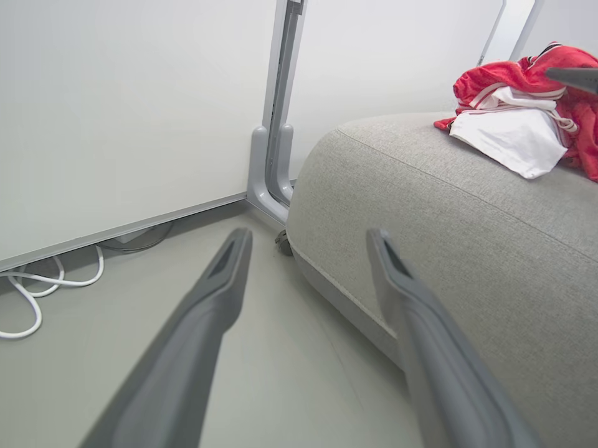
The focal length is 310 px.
Prompt: How distant is the spot at (374, 350) from the spot at (22, 413)?
(A) 34 centimetres
(B) 23 centimetres
(C) 16 centimetres
(D) 50 centimetres
Response: (D)

Prompt: In this picture, how far from the camera is the spot at (205, 75)?
(A) 153 centimetres
(B) 53 centimetres
(C) 31 centimetres
(D) 90 centimetres
Response: (B)

Prompt: Give me the depth of the spot at (374, 350).
(A) 54 centimetres
(B) 38 centimetres
(C) 77 centimetres
(D) 110 centimetres
Response: (A)

Prompt: Along the viewing direction, how far away is the spot at (553, 335)?
(A) 19 centimetres
(B) 27 centimetres
Response: (B)

Prompt: Which of the spot at (444, 93) and the spot at (44, 151) is at the front, depth-wise?
(A) the spot at (444, 93)
(B) the spot at (44, 151)
Response: (B)

Prompt: What's the z-distance of the spot at (22, 413) from the camera?
(A) 26 centimetres
(B) 39 centimetres
Response: (B)

